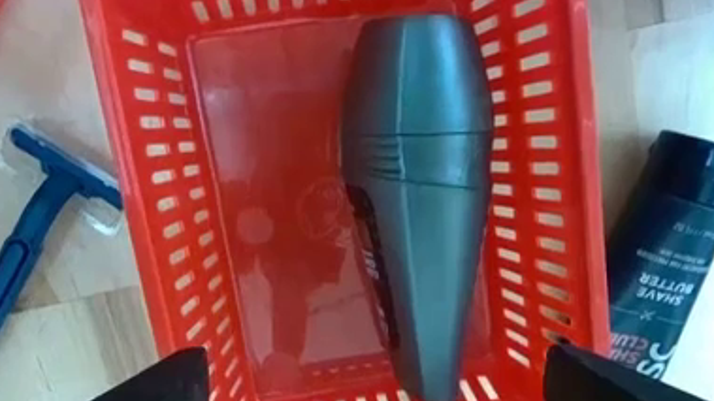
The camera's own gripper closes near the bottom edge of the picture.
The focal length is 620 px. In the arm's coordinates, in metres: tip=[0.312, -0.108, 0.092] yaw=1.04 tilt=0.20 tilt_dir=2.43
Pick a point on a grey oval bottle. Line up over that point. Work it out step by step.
Grey oval bottle: at (421, 164)
Spot straight below the gripper: (352, 283)
Error right in the image ≈ 0.014 m
Error up in the image ≈ 0.039 m
Image right, in the arm's axes = (cos(yaw), sin(yaw)) = (cos(1.04), sin(1.04)) = (0.506, 0.862)
Image up, in the arm's axes = (-sin(yaw), cos(yaw)) = (-0.862, 0.506)
Move = error right × image right + error up × image up = 0.014 × (0.506, 0.862) + 0.039 × (-0.862, 0.506) = (-0.027, 0.032) m
Goal = tip + move = (0.312, -0.108) + (-0.027, 0.032) = (0.285, -0.076) m
Length of the move = √((-0.027)² + 0.032²) = 0.042 m
Lined up before moving (within 0.02 m)? 0.042 ≥ 0.02, so no
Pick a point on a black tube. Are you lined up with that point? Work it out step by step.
Black tube: at (675, 249)
Spot straight below the gripper: (352, 283)
Error right in the image ≈ 0.099 m
Error up in the image ≈ 0.014 m
Image right, in the arm's axes = (cos(yaw), sin(yaw)) = (cos(1.04), sin(1.04)) = (0.506, 0.862)
Image up, in the arm's axes = (-sin(yaw), cos(yaw)) = (-0.862, 0.506)
Move = error right × image right + error up × image up = 0.099 × (0.506, 0.862) + 0.014 × (-0.862, 0.506) = (0.038, 0.092) m
Goal = tip + move = (0.312, -0.108) + (0.038, 0.092) = (0.350, -0.016) m
Length of the move = √(0.038² + 0.092²) = 0.100 m
Lined up (within 0.02 m)? 0.100 ≥ 0.02, so no
